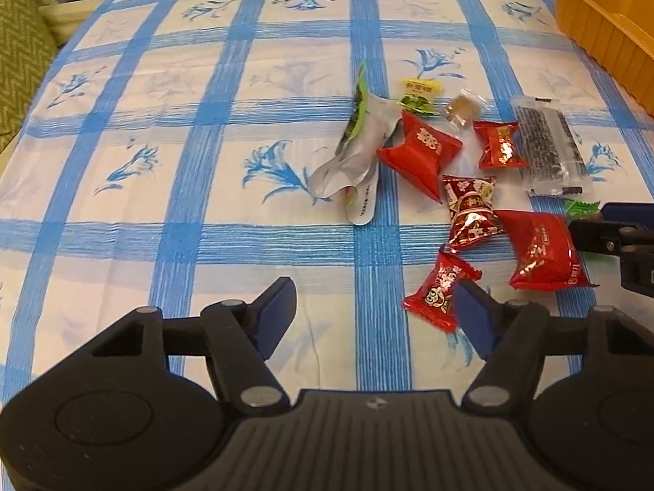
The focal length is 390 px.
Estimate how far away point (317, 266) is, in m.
0.214
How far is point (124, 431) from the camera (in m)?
0.043
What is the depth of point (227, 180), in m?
0.244
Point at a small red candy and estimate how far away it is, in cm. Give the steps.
Position in the image: (437, 285)
Opposite edges: (426, 322), (462, 260)
Apparent size = √((462 − 426)² + (322 − 260)²) = 72 px
True size ≈ 3.8 cm
Distance from the camera = focal length × true size ÷ apparent size = 390 × 3.8 ÷ 72 = 20.6 cm
